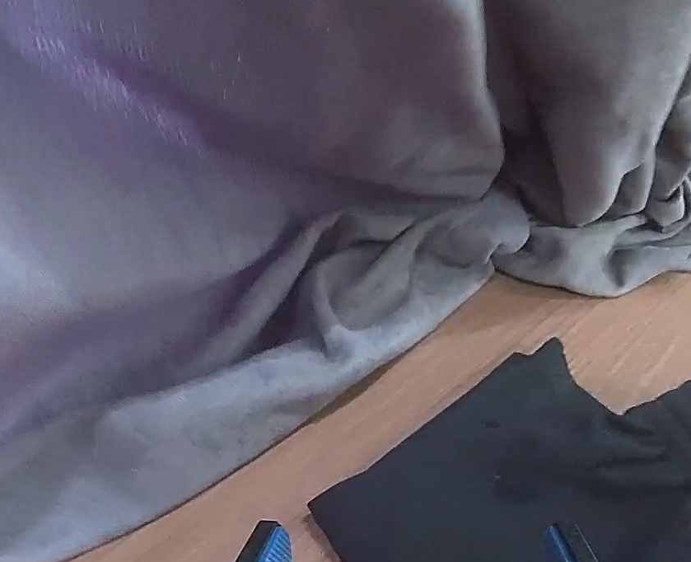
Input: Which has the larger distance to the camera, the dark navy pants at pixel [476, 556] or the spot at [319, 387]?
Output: Between the dark navy pants at pixel [476, 556] and the spot at [319, 387], the one lying at greater depth is the spot at [319, 387].
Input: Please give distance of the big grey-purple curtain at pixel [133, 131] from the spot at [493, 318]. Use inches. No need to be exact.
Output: The distance from the big grey-purple curtain at pixel [133, 131] to the spot at [493, 318] is 9 inches.
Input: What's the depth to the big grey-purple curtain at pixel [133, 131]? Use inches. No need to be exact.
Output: The camera sees the big grey-purple curtain at pixel [133, 131] at a depth of 7 inches.
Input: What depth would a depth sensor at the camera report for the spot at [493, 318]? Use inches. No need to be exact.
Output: The distance from the camera to the spot at [493, 318] is 11 inches.
